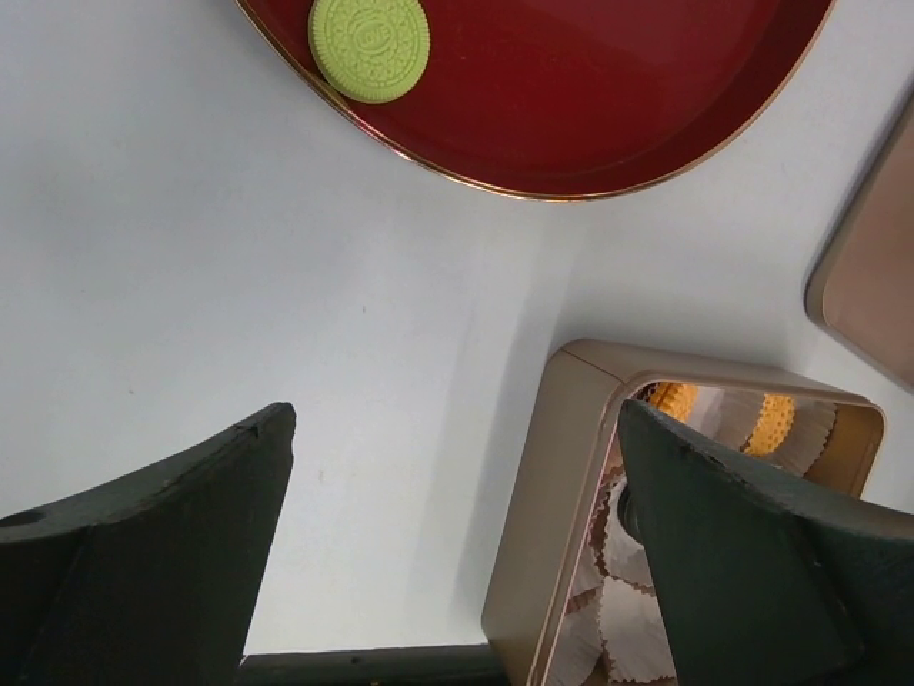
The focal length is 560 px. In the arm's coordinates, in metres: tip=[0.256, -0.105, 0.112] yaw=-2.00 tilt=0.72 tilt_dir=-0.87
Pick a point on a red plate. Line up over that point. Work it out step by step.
Red plate: pixel (544, 99)
Where the gripper would land: (373, 334)
Error right in the picture ≈ 0.077 m
Error up in the picture ≈ 0.099 m
Picture right, in the arm's axes = (cos(yaw), sin(yaw)) = (cos(-2.00), sin(-2.00)) = (-0.416, -0.909)
Picture up, in the arm's axes = (-sin(yaw), cos(yaw)) = (0.909, -0.416)
Move = error right × picture right + error up × picture up = 0.077 × (-0.416, -0.909) + 0.099 × (0.909, -0.416) = (0.058, -0.111) m
Target = tip + move = (0.256, -0.105) + (0.058, -0.111) = (0.314, -0.216) m
Length of the move = √(0.058² + (-0.111)²) = 0.125 m
Lined up to begin with (within 0.02 m)? 0.125 ≥ 0.02, so no
